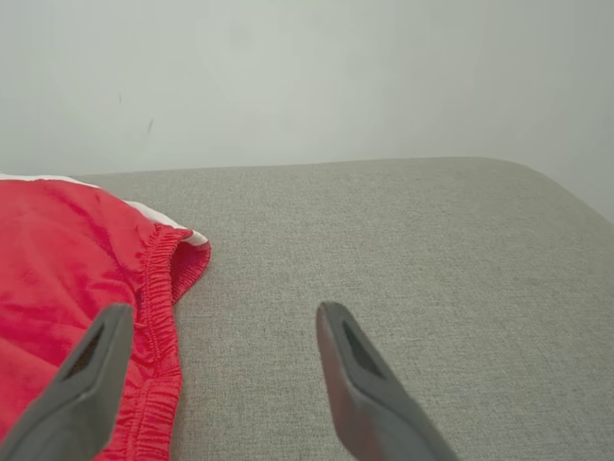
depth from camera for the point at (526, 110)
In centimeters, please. Estimated at 63.9 centimeters.
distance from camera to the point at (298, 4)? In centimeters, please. It's about 53.5 centimeters away.
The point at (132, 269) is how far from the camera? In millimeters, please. The point at (132, 269) sits about 252 millimeters away.
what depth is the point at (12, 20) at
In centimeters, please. It's 49.4 centimeters away.
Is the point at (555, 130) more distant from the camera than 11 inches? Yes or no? yes
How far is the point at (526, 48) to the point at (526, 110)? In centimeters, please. I get 7.6 centimeters.
